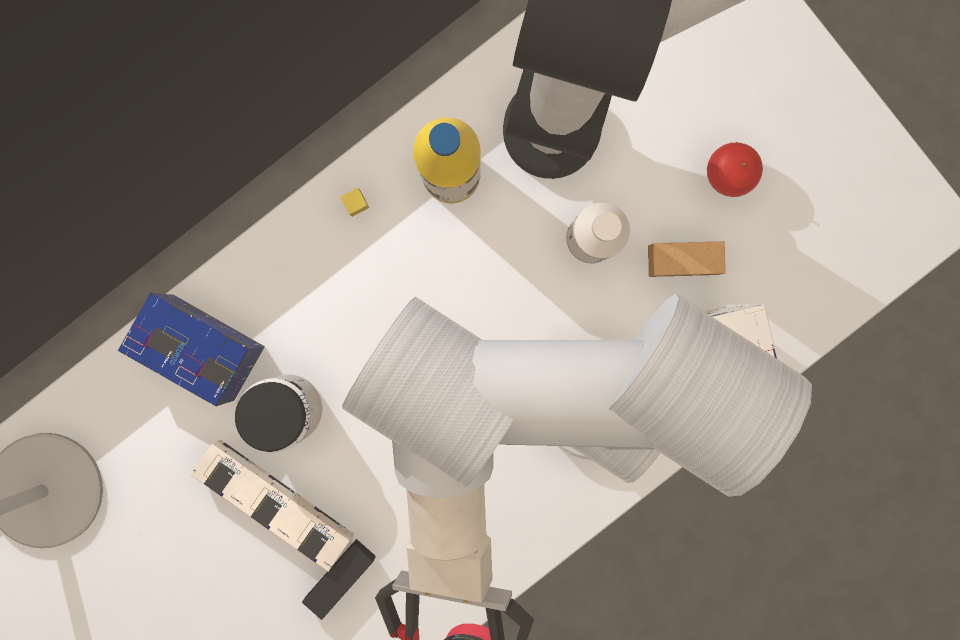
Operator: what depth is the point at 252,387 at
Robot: approximately 976 mm
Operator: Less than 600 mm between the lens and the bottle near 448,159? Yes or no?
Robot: no
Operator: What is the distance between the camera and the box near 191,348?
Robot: approximately 1002 mm
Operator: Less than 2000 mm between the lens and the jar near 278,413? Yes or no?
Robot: yes
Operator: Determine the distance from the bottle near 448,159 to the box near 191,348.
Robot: approximately 364 mm
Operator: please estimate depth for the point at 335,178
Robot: approximately 1079 mm
